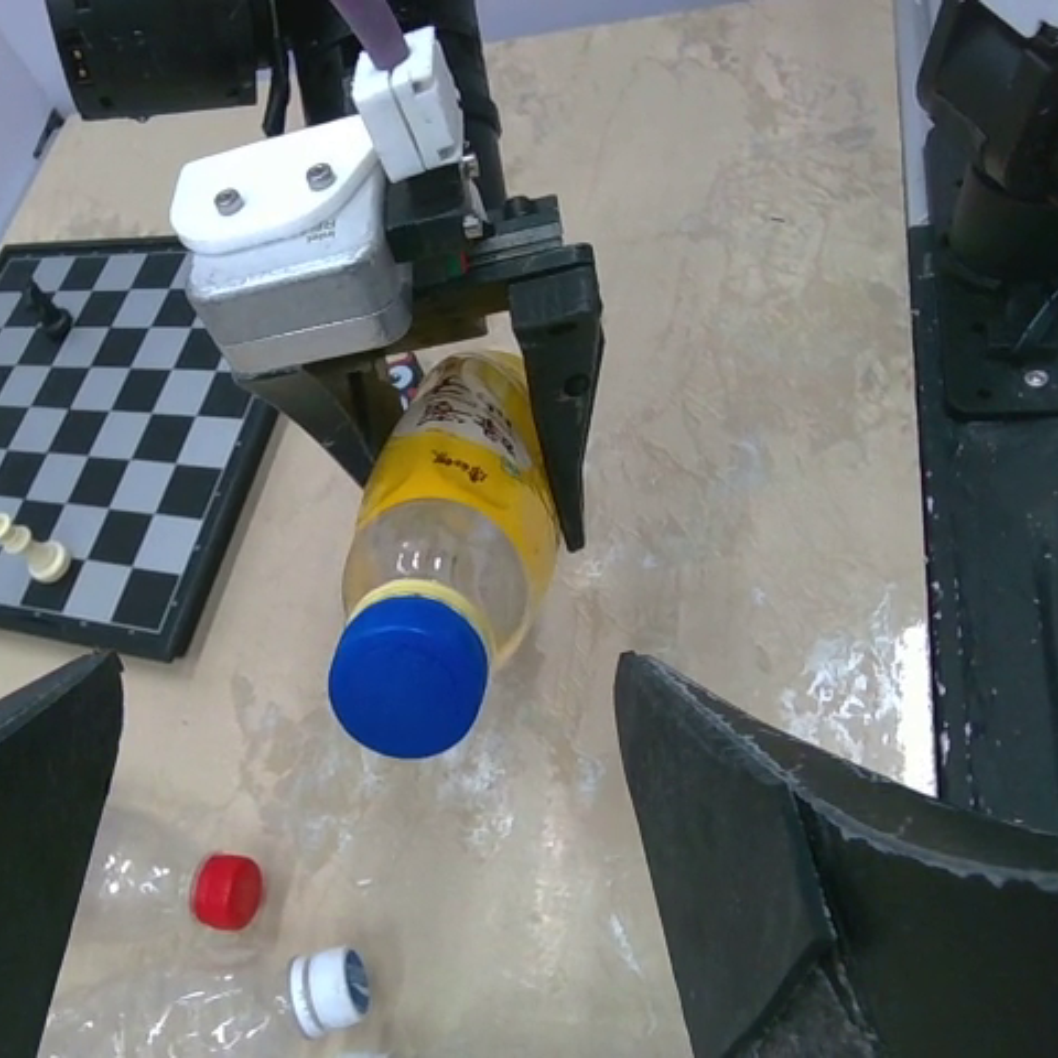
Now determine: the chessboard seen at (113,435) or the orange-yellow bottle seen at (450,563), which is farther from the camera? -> The more distant is the chessboard.
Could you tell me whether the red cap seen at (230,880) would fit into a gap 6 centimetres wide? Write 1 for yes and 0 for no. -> 1
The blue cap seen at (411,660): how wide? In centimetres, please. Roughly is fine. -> Somewhere near 3 centimetres.
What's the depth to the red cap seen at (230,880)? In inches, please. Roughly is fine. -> 15 inches.
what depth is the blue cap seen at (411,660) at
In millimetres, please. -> That's 157 millimetres.
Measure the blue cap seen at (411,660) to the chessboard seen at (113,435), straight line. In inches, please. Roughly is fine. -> Best guess: 18 inches.
